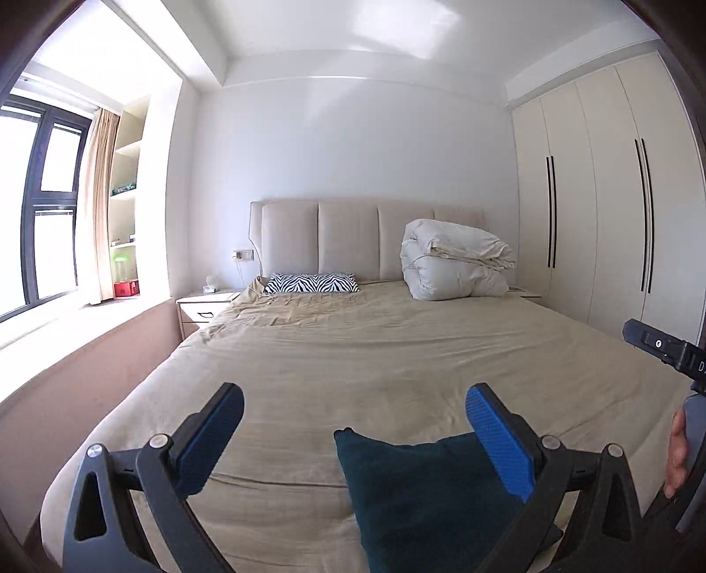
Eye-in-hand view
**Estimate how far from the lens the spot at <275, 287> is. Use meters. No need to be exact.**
1.82 m.

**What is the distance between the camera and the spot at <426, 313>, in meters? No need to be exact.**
1.31 m.

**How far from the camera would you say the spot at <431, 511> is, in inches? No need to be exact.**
10 in.

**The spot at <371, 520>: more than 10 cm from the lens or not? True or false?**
True.

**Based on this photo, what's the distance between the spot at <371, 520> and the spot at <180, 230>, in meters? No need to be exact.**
2.43 m.

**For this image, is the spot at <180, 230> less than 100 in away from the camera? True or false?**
True.

